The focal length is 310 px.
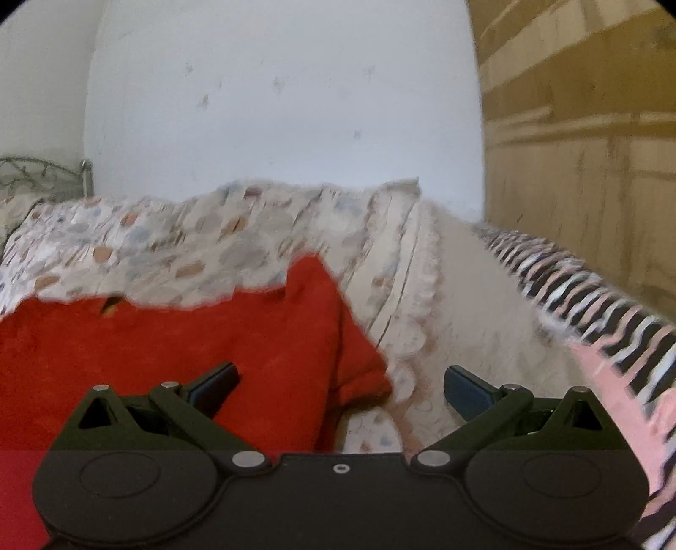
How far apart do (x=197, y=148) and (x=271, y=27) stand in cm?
75.3

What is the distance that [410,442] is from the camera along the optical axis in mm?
127

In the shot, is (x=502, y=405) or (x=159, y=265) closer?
(x=502, y=405)

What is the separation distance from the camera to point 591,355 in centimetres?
21.5

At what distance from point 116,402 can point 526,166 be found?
1200 millimetres

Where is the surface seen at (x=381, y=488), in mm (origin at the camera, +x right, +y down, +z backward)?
(7, 35, -49)

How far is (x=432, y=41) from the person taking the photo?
1124mm

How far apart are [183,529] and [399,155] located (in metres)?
1.503

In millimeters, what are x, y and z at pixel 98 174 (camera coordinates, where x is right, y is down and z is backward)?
(-1551, -748, -1463)

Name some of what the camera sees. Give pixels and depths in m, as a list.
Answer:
- bedspread (465,330): 0.237 m
- wooden panel (592,147): 0.532 m
- white wall (275,105): 1.306 m

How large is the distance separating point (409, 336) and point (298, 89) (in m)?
1.466

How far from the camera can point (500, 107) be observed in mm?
1014

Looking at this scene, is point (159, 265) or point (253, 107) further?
point (253, 107)

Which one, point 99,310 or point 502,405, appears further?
point 99,310

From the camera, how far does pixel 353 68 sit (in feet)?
3.996

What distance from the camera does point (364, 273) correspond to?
0.384 m

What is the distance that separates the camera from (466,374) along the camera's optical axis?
113 mm

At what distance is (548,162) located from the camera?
0.762m
